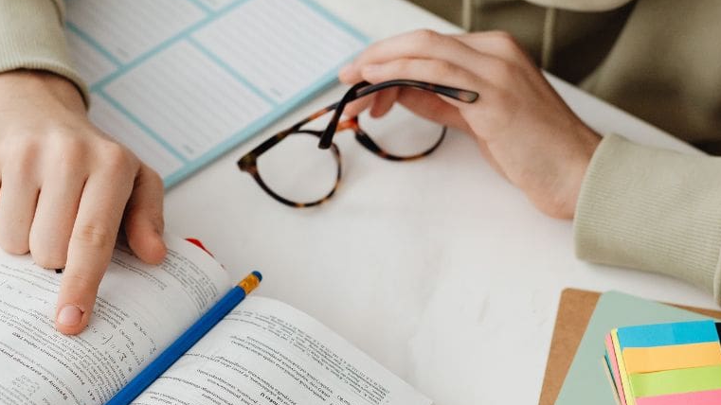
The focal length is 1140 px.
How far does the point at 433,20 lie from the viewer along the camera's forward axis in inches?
40.7

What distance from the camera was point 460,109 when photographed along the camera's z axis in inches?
35.7

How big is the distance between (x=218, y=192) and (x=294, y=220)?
7cm

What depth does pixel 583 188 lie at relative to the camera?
0.85 meters

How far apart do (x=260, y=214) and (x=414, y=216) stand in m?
0.12

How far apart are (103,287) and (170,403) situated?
0.11m

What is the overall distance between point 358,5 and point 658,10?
267mm

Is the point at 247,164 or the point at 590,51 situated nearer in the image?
the point at 247,164

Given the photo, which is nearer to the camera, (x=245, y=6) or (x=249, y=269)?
(x=249, y=269)

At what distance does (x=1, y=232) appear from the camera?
2.49 ft

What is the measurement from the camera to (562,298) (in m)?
0.83

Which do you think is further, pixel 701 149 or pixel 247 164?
pixel 701 149

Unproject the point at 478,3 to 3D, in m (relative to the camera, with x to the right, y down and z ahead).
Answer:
(0.12, -0.20, 1.17)

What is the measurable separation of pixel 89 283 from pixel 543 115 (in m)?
0.37

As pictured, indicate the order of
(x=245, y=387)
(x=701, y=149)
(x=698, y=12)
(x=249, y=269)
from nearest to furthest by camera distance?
(x=245, y=387) → (x=249, y=269) → (x=698, y=12) → (x=701, y=149)

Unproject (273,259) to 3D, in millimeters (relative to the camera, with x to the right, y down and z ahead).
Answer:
(-64, 42, 841)

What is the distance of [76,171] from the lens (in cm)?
78

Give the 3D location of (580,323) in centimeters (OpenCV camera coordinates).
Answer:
(15, 9, 81)

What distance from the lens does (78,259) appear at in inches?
28.6

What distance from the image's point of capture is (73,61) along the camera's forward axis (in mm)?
969

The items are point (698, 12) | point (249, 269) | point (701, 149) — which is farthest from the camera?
point (701, 149)

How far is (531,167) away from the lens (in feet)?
2.87

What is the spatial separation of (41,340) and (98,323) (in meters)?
0.04
